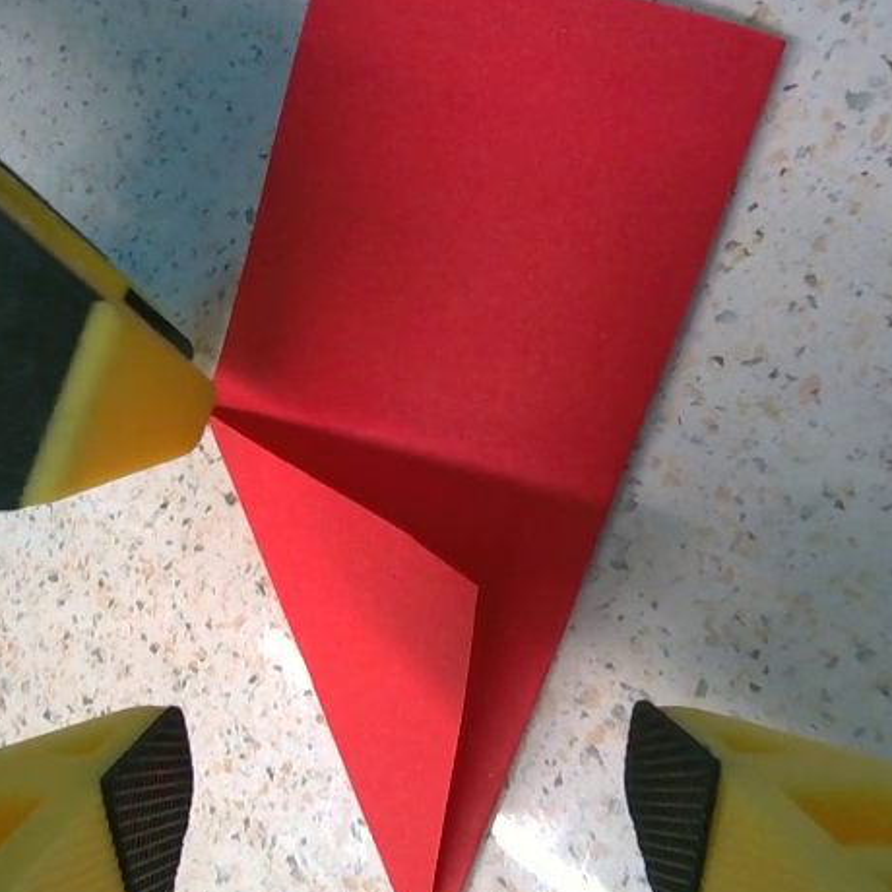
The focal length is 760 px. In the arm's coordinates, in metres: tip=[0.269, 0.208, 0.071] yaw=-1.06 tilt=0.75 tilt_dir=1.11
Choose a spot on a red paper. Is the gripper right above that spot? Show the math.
Red paper: at (505, 165)
Where the gripper would land: (560, 677)
Error right in the image ≈ -0.006 m
Error up in the image ≈ 0.106 m
Image right, in the arm's axes = (cos(yaw), sin(yaw)) = (cos(-1.06), sin(-1.06)) = (0.489, -0.872)
Image up, in the arm's axes = (-sin(yaw), cos(yaw)) = (0.872, 0.489)
Move = error right × image right + error up × image up = -0.006 × (0.489, -0.872) + 0.106 × (0.872, 0.489) = (0.089, 0.057) m
New position = tip + move = (0.269, 0.208) + (0.089, 0.057) = (0.358, 0.265) m
Distance to move = √(0.089² + 0.057²) = 0.106 m
Lined up (within 0.02 m)? 0.106 ≥ 0.02, so no
